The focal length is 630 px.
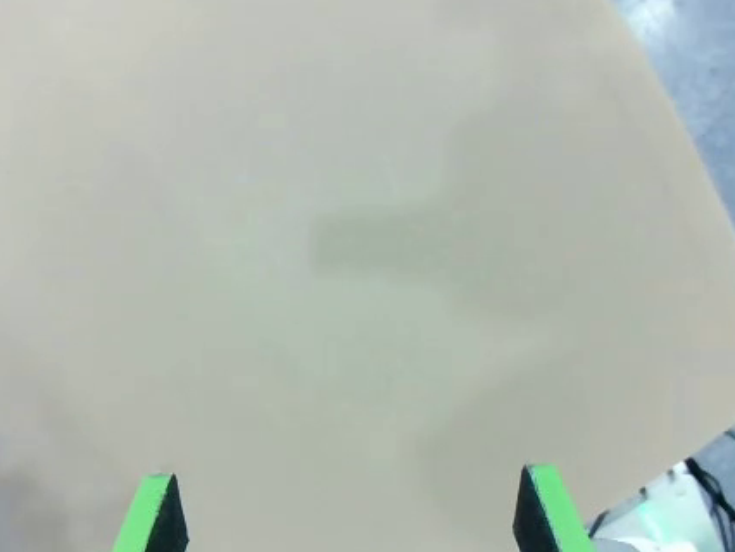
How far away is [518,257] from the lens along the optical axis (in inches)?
12.84

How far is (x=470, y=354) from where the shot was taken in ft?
1.106

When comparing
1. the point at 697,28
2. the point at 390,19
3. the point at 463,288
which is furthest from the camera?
the point at 697,28

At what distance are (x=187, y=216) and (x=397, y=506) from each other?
0.207 meters

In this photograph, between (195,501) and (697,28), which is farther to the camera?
(697,28)

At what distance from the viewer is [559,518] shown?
0.351 feet

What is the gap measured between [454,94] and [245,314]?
161mm

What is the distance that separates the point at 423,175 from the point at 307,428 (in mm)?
155

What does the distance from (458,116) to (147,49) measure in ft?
0.550

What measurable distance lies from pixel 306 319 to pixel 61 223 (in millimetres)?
151

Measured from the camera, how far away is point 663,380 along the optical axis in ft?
1.113

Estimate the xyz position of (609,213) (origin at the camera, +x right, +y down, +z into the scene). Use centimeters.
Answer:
(13.1, -3.5, 32.0)

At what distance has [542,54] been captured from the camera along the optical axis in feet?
0.998

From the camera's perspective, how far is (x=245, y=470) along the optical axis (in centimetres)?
35.3

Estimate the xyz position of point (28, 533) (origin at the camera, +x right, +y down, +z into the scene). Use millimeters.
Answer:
(-238, 180, 369)

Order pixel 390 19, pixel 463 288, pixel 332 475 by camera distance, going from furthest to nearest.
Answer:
pixel 332 475, pixel 463 288, pixel 390 19

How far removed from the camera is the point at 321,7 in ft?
0.988

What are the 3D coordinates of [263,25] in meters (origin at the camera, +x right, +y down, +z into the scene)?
(-0.053, -0.130, 0.303)

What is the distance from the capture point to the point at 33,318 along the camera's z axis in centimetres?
33.7

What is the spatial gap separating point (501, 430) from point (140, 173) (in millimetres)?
247

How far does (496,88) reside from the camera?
30.8 centimetres

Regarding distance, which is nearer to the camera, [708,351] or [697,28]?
[708,351]
